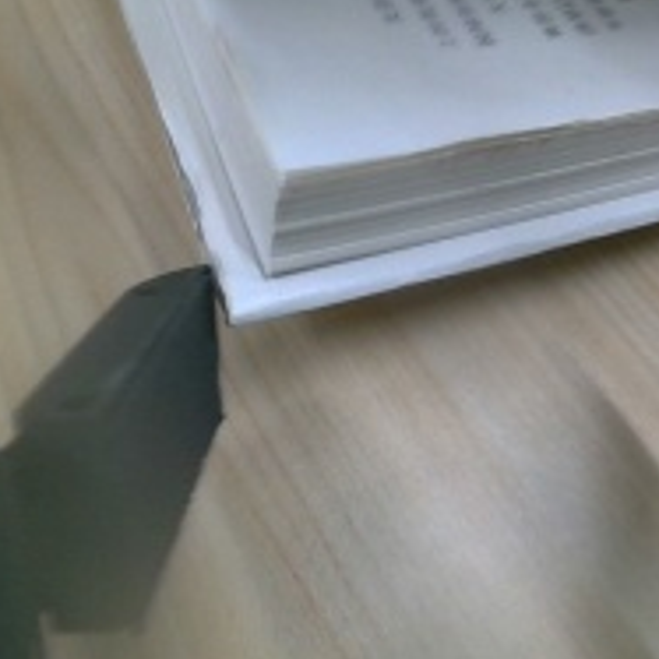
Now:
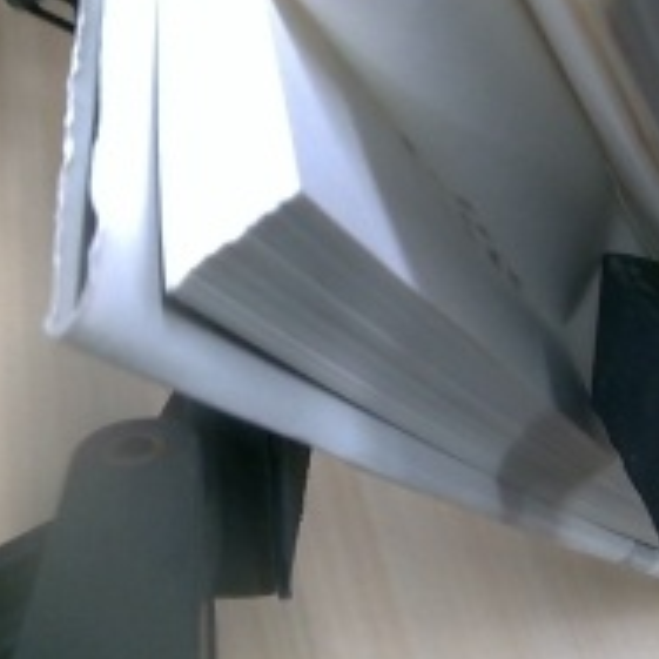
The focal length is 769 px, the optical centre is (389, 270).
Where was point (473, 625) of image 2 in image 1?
[514, 313]
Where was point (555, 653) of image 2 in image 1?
[640, 323]
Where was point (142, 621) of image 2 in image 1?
on the gripper
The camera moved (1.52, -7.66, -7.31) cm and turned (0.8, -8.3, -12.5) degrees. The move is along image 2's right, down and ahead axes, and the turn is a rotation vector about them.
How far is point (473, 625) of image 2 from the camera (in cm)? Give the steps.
Match in image 1: (514, 313)
Lens distortion: small
With the camera's turn undone = (514, 313) rotated by (-0.8, 8.3, 12.5) degrees = (617, 365)
Shift in y = 365 - 625 = -260 px
Pixels from centre = 365 - 270 = 95 px
Depth = (focal length · move down - pixels from centre · move ahead) / shift = (769 · (-7.66) - 95 · (-7.31)) / (-260) = (-5890.54 - (-694.45)) / (-260) = -5196.09 / (-260) = 20.0 cm
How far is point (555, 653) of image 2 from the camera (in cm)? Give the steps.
Match in image 1: (640, 323)
Lens distortion: small
With the camera's turn undone = (640, 323) rotated by (-0.8, 8.3, 12.5) degrees = (750, 406)
Shift in y = 406 - 653 = -247 px
Pixels from centre = 406 - 270 = 136 px
Depth = (focal length · move down - pixels from centre · move ahead) / shift = (769 · (-7.66) - 136 · (-7.31)) / (-247) = (-5890.54 - (-994.16)) / (-247) = -4896.38 / (-247) = 19.8 cm
